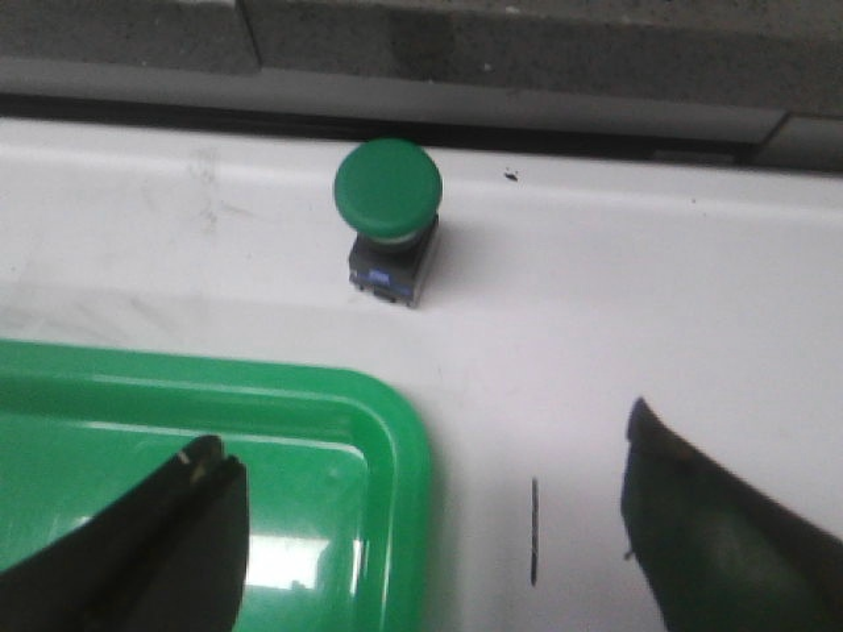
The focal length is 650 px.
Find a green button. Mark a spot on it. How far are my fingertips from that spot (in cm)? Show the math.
Where the fingertips would meet: at (434, 478), depth ≈ 11.7 cm
Green button: at (387, 184), depth ≈ 23.0 cm
Ahead = object depth − fingertip depth = 23.0 − 11.7 = 11.3 cm
Right of the fingertips ≈ -1.3 cm
Down from the fingertips ≈ -7.3 cm
Straight-line distance = √(ahead² + right² + down²) = √(11.3² + (-1.3)² + (-7.3)²) = 13.5 cm
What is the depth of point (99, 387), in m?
0.249
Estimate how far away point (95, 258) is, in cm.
29.6
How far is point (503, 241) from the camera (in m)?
0.304
